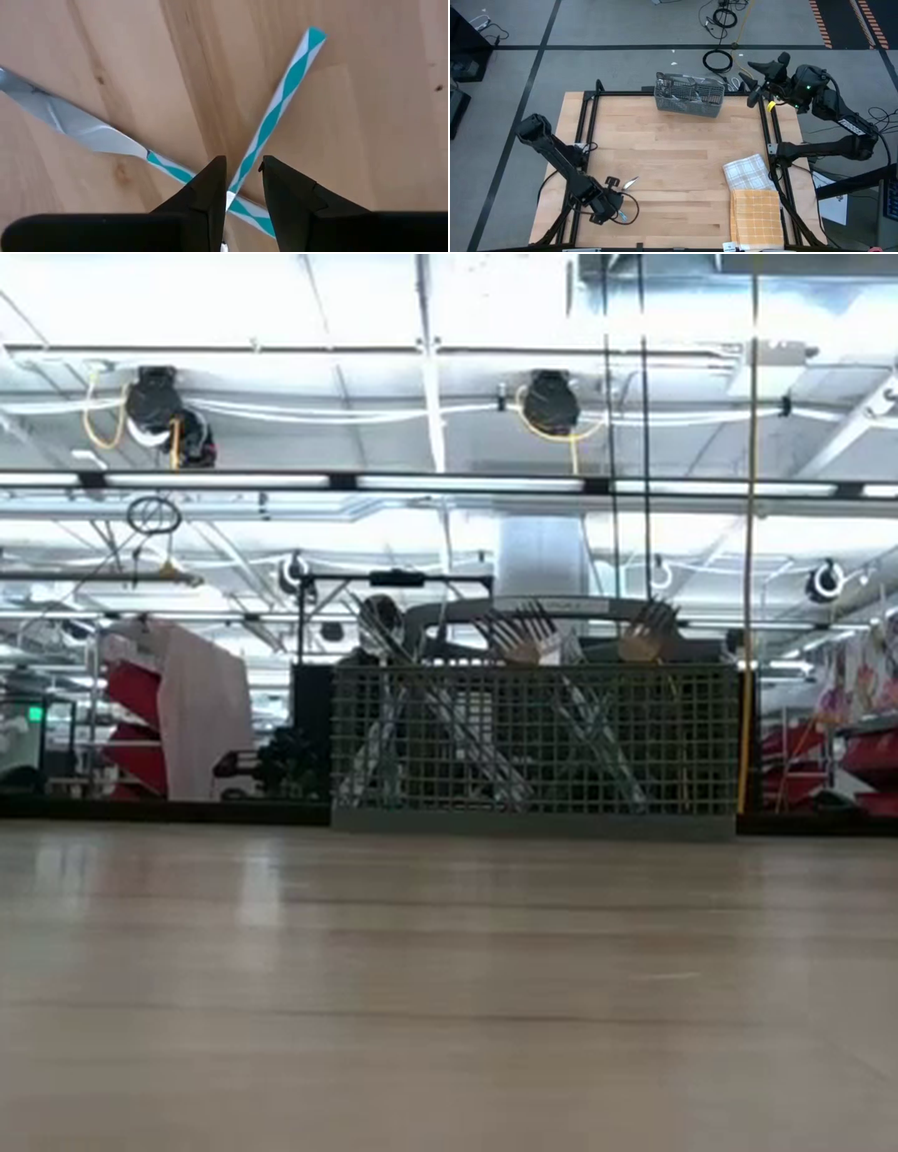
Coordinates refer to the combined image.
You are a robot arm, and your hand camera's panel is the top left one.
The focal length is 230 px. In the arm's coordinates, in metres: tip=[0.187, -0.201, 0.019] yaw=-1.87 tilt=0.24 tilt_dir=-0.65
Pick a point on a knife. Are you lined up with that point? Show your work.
Knife: pixel (70, 125)
Spot straight below the gripper: (241, 159)
Error right in the image ~ -0.097 m
Error up in the image ~ 0.018 m
Image right, in the arm's axes = (cos(yaw), sin(yaw)) = (cos(-1.87), sin(-1.87)) = (-0.295, -0.956)
Image up, in the arm's axes = (-sin(yaw), cos(yaw)) = (0.956, -0.295)
Move = error right * image right + error up * image up = -0.097 * (-0.295, -0.956) + 0.018 * (0.956, -0.295) = (0.046, 0.087) m
Goal = tip + move = (0.187, -0.201) + (0.046, 0.087) = (0.233, -0.114) m
Distance to move = sqrt(0.046**2 + 0.087**2) = 0.098 m
Lined up (within 0.02 m)? 0.098 >= 0.02, so no
